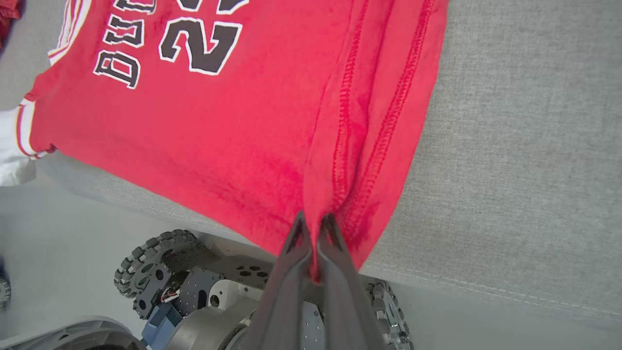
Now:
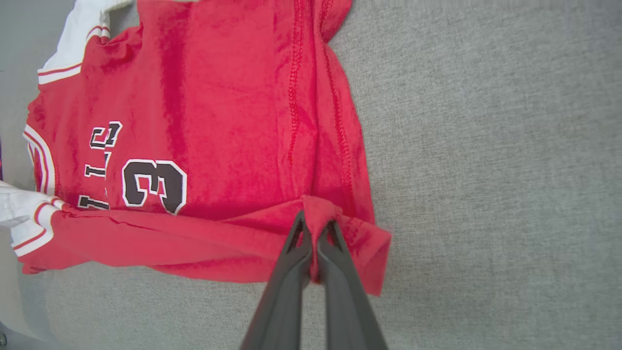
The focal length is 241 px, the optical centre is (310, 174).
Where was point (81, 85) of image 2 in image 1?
out of view
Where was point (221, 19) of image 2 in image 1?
out of view
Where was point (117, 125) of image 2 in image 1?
out of view
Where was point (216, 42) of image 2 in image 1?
out of view
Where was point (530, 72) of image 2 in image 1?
out of view
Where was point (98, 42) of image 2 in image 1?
out of view
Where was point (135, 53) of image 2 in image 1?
out of view
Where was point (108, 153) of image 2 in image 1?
out of view
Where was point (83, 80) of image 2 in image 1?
out of view
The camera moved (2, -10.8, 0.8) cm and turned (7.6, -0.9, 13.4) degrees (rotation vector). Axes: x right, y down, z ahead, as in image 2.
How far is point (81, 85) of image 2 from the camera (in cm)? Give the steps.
Same point in image 1: out of view, so can't triangulate
Estimated depth ≈ 22.0 cm
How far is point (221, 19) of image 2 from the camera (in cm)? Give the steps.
Same point in image 1: out of view, so can't triangulate
Estimated depth ≈ 17.0 cm
